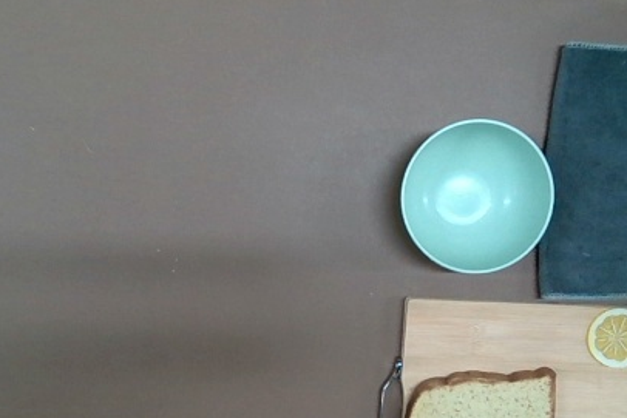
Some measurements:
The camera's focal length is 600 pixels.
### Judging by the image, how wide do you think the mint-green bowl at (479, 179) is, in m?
about 0.131 metres

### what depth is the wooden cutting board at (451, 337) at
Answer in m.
about 0.574 metres

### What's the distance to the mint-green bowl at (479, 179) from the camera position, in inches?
about 21.8 inches

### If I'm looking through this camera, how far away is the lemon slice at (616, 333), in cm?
about 56.9 centimetres

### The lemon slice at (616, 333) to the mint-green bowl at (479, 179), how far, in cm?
about 20.0 centimetres

